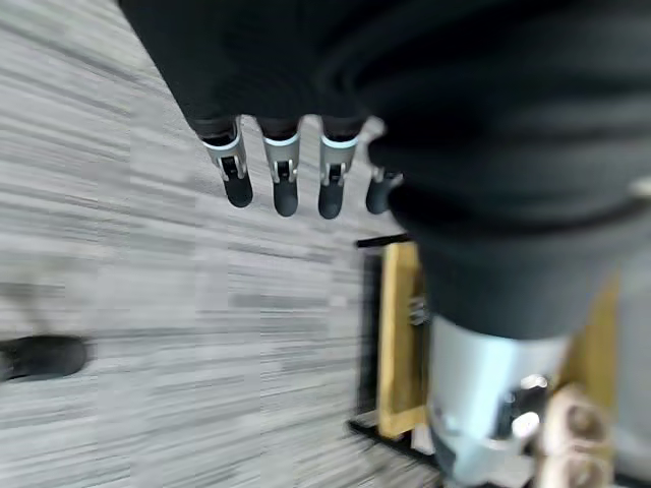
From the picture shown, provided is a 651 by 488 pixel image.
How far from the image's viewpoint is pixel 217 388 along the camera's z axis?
667mm

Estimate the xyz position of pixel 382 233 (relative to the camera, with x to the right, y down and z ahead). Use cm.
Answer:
(16.6, -10.0, 105.6)

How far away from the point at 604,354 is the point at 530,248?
885 millimetres

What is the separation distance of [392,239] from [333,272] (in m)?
0.19

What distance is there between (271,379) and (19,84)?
69.6 cm

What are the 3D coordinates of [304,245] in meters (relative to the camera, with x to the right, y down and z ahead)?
(-0.075, -0.047, 0.834)

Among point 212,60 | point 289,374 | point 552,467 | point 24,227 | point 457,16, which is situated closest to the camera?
point 457,16

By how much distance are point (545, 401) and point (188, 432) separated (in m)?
0.71

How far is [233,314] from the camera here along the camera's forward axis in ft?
2.28

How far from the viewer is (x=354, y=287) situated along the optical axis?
3.137 ft

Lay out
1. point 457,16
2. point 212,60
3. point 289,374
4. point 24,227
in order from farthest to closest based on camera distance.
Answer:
point 289,374
point 24,227
point 212,60
point 457,16

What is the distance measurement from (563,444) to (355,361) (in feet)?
1.66

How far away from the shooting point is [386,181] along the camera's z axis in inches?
5.36

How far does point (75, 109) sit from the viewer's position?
51.7 cm

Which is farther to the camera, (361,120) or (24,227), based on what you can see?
(24,227)

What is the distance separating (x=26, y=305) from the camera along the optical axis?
0.47 meters

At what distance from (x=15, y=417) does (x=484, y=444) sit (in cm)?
66.0

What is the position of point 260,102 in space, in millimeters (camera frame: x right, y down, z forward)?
(-18, -41, 80)

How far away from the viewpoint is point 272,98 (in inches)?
3.05

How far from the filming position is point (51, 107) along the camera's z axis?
0.50m

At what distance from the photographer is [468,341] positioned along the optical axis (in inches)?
2.67

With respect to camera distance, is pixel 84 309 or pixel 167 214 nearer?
pixel 84 309
